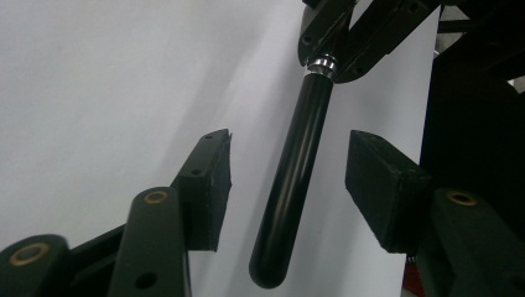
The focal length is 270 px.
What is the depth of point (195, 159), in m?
0.082
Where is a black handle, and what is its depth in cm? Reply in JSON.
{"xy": [279, 225], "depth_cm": 8.2}
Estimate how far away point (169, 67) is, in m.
0.146
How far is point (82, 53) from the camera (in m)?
0.131
